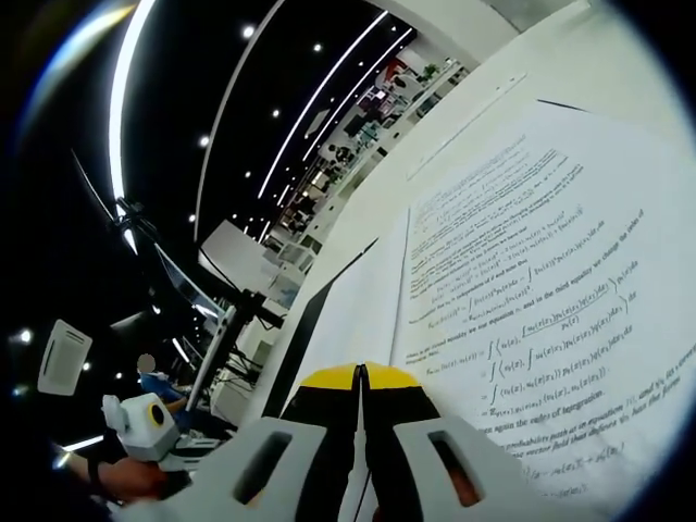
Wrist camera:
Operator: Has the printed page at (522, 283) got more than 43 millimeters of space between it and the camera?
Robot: yes
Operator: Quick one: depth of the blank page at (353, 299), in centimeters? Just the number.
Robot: 24.2
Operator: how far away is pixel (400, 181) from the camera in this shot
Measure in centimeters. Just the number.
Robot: 40.3
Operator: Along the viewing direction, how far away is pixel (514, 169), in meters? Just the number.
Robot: 0.119
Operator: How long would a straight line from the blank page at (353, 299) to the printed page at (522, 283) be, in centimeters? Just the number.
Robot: 18.2
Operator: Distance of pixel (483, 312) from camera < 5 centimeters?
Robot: no
